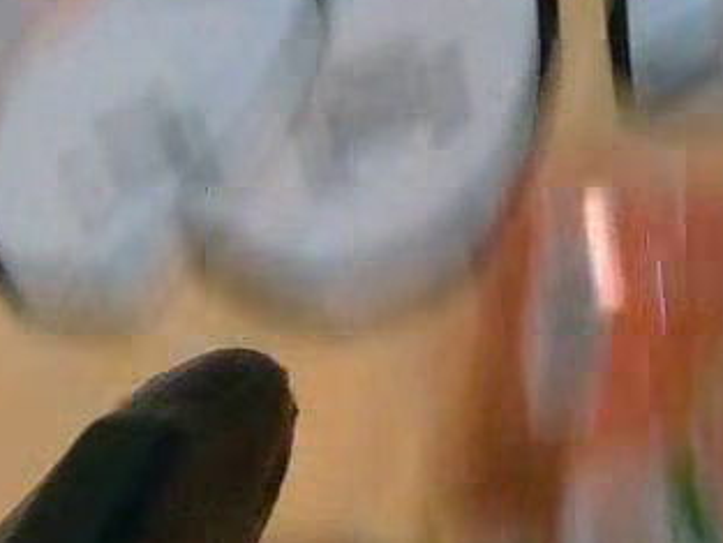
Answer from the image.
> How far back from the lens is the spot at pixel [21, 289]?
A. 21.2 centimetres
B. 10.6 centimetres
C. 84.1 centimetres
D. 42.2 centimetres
A. 21.2 centimetres
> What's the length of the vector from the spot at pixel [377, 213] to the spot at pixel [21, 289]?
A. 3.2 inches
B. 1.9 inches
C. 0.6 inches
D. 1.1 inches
A. 3.2 inches
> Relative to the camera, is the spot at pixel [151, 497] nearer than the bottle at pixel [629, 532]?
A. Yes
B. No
A. Yes
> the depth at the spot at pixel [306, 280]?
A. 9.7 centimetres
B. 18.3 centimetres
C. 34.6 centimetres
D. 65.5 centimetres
B. 18.3 centimetres
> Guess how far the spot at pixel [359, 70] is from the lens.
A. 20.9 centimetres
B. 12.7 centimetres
A. 20.9 centimetres
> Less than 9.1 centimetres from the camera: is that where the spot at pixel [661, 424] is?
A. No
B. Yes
A. No
